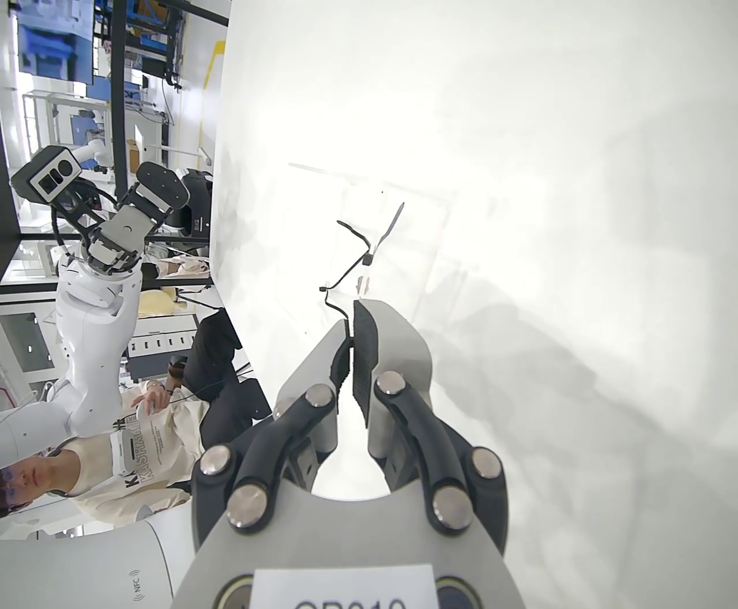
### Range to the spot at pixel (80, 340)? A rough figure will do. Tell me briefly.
40 cm from the camera.

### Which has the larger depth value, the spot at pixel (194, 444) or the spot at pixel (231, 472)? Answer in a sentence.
The spot at pixel (194, 444) is further.

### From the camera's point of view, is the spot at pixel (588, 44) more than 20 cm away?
no

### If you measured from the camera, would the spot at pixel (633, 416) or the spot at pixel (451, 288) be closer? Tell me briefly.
The spot at pixel (633, 416).

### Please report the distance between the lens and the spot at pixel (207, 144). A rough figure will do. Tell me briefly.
About 225 cm.

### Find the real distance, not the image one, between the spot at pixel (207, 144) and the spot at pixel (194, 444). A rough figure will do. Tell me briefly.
Around 228 cm, point to point.

